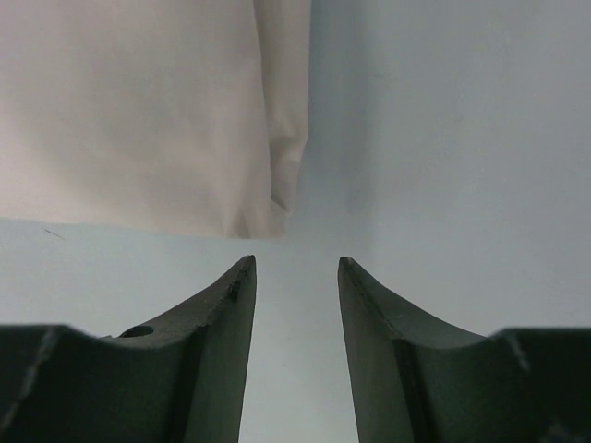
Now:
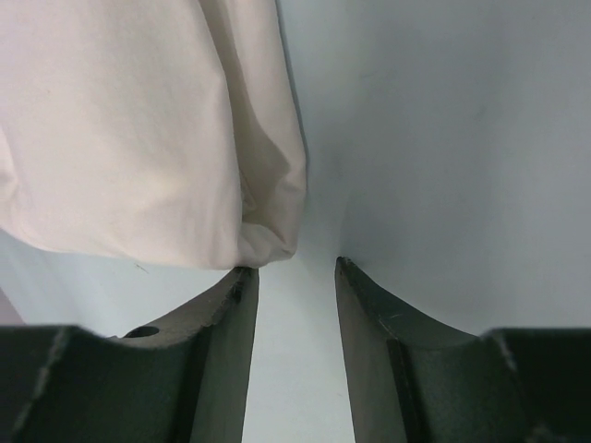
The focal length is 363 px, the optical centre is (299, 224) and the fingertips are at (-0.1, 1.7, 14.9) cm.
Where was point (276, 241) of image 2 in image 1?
[281, 212]
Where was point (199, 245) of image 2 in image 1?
[223, 214]
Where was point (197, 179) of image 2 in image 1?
[224, 148]
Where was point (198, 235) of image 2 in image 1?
[221, 204]
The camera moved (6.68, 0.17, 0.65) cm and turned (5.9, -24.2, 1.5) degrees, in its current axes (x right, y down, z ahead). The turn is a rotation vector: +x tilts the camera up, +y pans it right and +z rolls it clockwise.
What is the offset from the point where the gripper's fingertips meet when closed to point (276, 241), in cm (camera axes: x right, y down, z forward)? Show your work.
Same point in image 1: (281, 212)
Lens distortion: small
With the camera's turn undone = (281, 212) rotated by (-5.9, 24.2, -1.5) degrees = (441, 249)
Parallax in x = 441 - 276 = 165 px
Pixels from centre = 441 - 299 = 142 px
Depth = (focal length * move right - pixels from centre * move ahead) / parallax = (363 * 6.68 - 142 * 0.65) / 165 = (2424.84 - 92.3) / 165 = 2332.54 / 165 = 14.1 cm
Right of the camera = (x - centre x) * depth / focal length = (276 - 299) * 14.1 / 363 = -0.9 cm
Down from the camera = (y - centre y) * depth / focal length = (241 - 224) * 14.1 / 363 = 0.7 cm
Offset = (right, down, depth) - fingertips = (-0.9, 0.7, 14.1) - (-0.1, 1.7, 14.9) = (-0.8, -1.0, -0.8) cm
Is that point where the fingertips would close? maybe
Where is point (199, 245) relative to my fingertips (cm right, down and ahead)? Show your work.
Same point in image 1: (223, 214)
Lens distortion: small
With the camera's turn undone = (223, 214) rotated by (-5.9, 24.2, -1.5) degrees = (379, 252)
Parallax in x = 379 - 199 = 180 px
Pixels from centre = 379 - 299 = 80 px
Depth = (focal length * move right - pixels from centre * move ahead) / parallax = (363 * 6.68 - 80 * 0.65) / 180 = (2424.84 - 52) / 180 = 2372.84 / 180 = 13.2 cm
Right of the camera = (x - centre x) * depth / focal length = (199 - 299) * 13.2 / 363 = -3.6 cm
Down from the camera = (y - centre y) * depth / focal length = (245 - 224) * 13.2 / 363 = 0.8 cm
Offset = (right, down, depth) - fingertips = (-3.6, 0.8, 13.2) - (-0.1, 1.7, 14.9) = (-3.5, -0.9, -1.7) cm
Is that point where the fingertips would close? no
